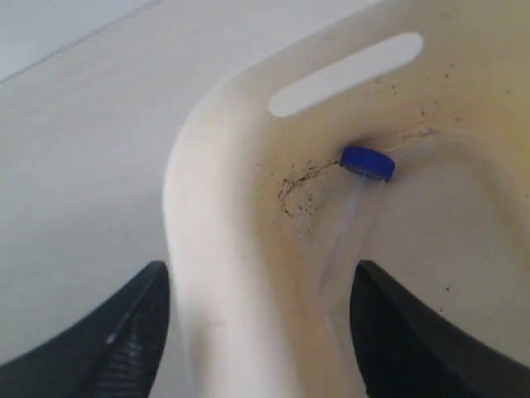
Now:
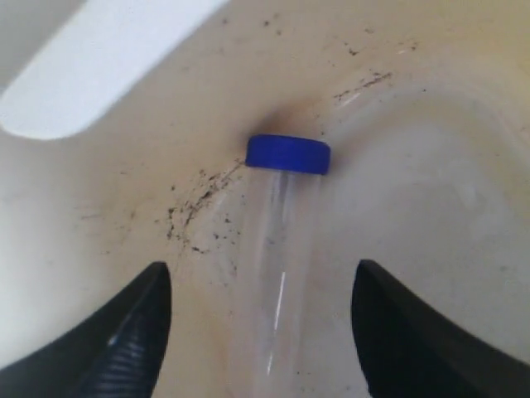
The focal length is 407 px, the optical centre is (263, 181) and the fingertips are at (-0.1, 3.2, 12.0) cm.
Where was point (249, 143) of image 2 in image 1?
[345, 150]
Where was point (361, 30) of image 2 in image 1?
[433, 101]
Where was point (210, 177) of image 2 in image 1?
[310, 168]
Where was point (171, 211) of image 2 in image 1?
[285, 180]
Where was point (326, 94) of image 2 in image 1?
[398, 134]
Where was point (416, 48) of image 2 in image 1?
[458, 121]
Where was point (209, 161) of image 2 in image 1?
[316, 156]
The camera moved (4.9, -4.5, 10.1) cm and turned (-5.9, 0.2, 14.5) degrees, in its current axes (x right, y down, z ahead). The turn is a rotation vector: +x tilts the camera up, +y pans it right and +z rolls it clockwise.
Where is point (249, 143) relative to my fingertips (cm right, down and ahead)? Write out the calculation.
Same point in image 1: (345, 150)
Lens distortion: small
Without the rotation = (345, 150) rotated by (5.9, -0.2, -14.5) degrees = (329, 88)
Shift in x = 329 - 249 = 80 px
Pixels from centre = 329 - 263 = 66 px
Depth = (focal length · move right - pixels from centre · move ahead) / shift = (407 · 4.9 - 66 · 10.1) / 80 = (1994.3 - 666.6) / 80 = 1327.7 / 80 = 16.6 cm
Right of the camera = (x - centre x) · depth / focal length = (249 - 263) · 16.6 / 407 = -0.6 cm
Down from the camera = (y - centre y) · depth / focal length = (143 - 181) · 16.6 / 407 = -1.5 cm
Offset = (right, down, depth) - fingertips = (-0.6, -1.5, 16.6) - (-0.1, 3.2, 12.0) = (-0.5, -4.7, 4.6) cm
Between the fingers? no
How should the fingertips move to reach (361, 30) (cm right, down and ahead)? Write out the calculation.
Same point in image 1: (433, 101)
Lens distortion: small
Without the rotation = (433, 101) rotated by (5.9, -0.2, -14.5) degrees = (405, 15)
Shift in x = 405 - 361 = 44 px
Pixels from centre = 405 - 263 = 142 px
Depth = (focal length · move right - pixels from centre · move ahead) / shift = (407 · 4.9 - 142 · 10.1) / 44 = (1994.3 - 1434.2) / 44 = 560.1 / 44 = 12.7 cm
Right of the camera = (x - centre x) · depth / focal length = (361 - 263) · 12.7 / 407 = 3.1 cm
Down from the camera = (y - centre y) · depth / focal length = (30 - 181) · 12.7 / 407 = -4.7 cm
Offset = (right, down, depth) - fingertips = (3.1, -4.7, 12.7) - (-0.1, 3.2, 12.0) = (3.2, -7.9, 0.7) cm
Between the fingers? no
